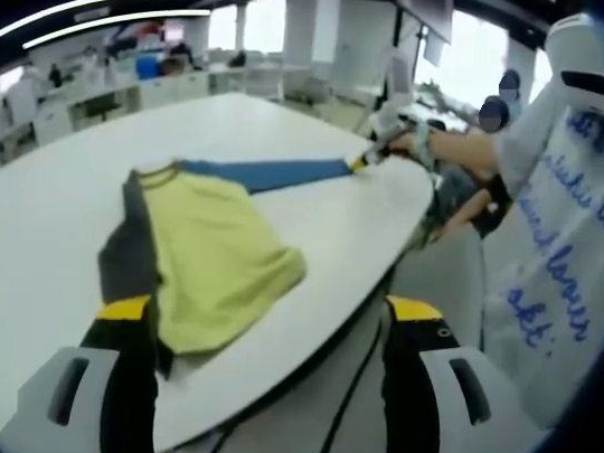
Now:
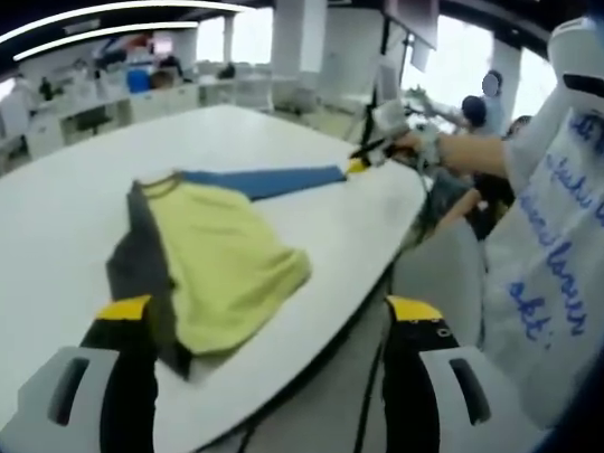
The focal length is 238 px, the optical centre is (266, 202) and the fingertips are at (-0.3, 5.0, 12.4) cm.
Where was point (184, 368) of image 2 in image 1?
[165, 367]
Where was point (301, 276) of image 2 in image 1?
[295, 276]
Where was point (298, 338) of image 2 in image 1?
[287, 341]
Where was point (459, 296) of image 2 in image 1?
[461, 300]
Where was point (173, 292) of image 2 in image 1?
[160, 287]
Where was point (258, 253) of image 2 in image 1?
[252, 250]
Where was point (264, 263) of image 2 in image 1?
[258, 260]
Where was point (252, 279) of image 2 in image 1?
[244, 276]
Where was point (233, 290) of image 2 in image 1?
[223, 287]
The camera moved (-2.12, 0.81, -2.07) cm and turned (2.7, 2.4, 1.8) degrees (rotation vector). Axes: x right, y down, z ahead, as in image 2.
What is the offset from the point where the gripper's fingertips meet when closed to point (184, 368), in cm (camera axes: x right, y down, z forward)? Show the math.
Match in image 1: (165, 367)
Lens distortion: too large to triangulate
Estimated depth ≈ 21.1 cm
Right of the camera ≈ -9.5 cm
Down from the camera ≈ 19.0 cm
Offset = (right, down, depth) − fingertips = (-9.5, 19.0, 21.1) − (-0.3, 5.0, 12.4) = (-9.2, 14.0, 8.7) cm
Is that point where the fingertips would close? no
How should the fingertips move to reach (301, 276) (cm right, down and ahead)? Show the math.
Match in image 1: (295, 276)
Lens distortion: small
Corrected for the turn = (295, 276) rotated by (-2.7, -2.4, -1.8) degrees = (288, 287)
Disparity in x = 288 − 301 = -13 px
Pixels from centre = 288 − 266 = 22 px
Depth = (focal length × move right − pixels from centre × move ahead) ÷ disparity = (238 × (-2.12) − 22 × (-2.07)) ÷ (-13) = (-504.56 − (-45.54)) ÷ (-13) = -459.02 ÷ (-13) = 35.3 cm
Right of the camera ≈ 5.3 cm
Down from the camera ≈ 11.5 cm
Offset = (right, down, depth) − fingertips = (5.3, 11.5, 35.3) − (-0.3, 5.0, 12.4) = (5.6, 6.5, 22.9) cm
Is that point where the fingertips would close? no
